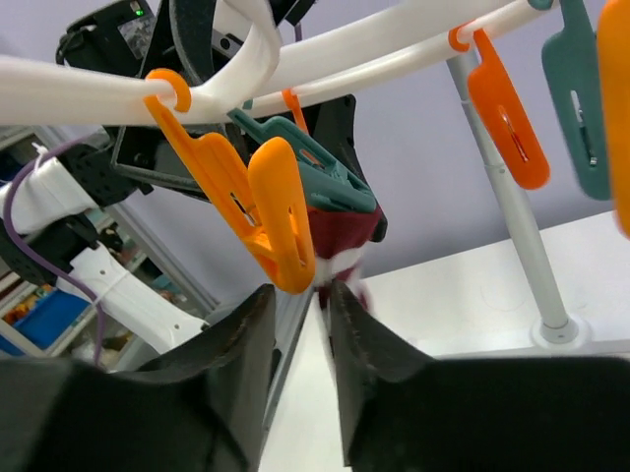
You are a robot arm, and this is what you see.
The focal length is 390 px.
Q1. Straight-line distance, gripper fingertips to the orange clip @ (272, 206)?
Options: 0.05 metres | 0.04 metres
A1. 0.05 metres

